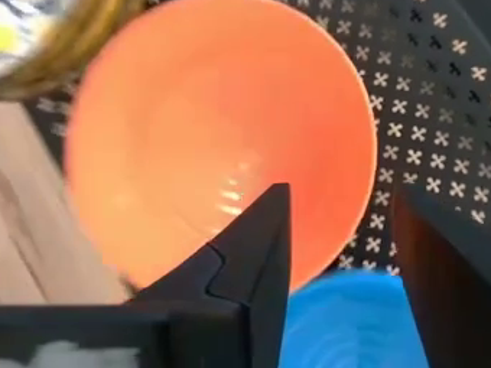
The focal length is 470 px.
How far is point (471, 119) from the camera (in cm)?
22.7
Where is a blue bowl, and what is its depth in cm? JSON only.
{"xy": [350, 341], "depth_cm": 20.3}
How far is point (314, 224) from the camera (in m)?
0.18
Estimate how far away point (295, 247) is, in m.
0.18
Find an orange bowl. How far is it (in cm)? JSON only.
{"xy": [221, 110], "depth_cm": 21.2}
